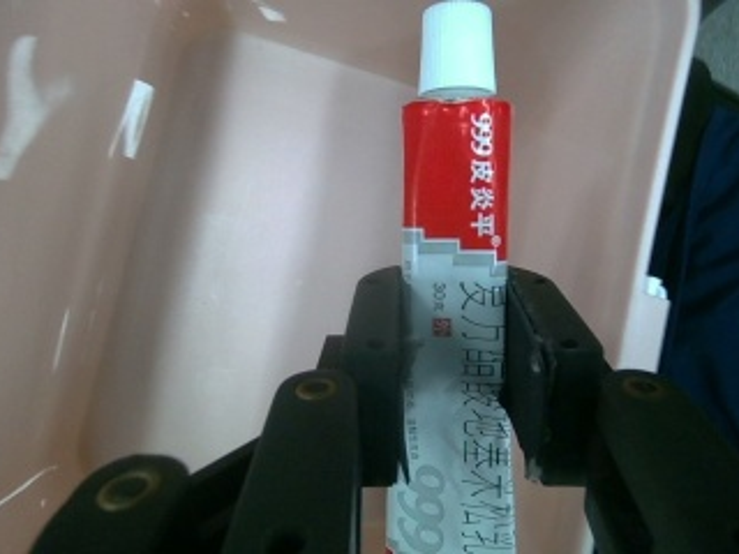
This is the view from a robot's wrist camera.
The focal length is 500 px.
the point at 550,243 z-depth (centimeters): 16.6
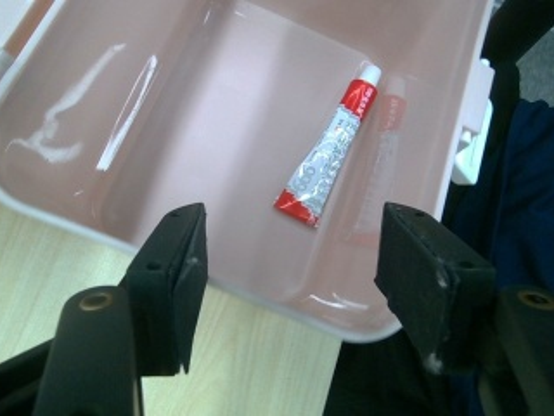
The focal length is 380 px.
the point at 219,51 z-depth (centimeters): 27.5
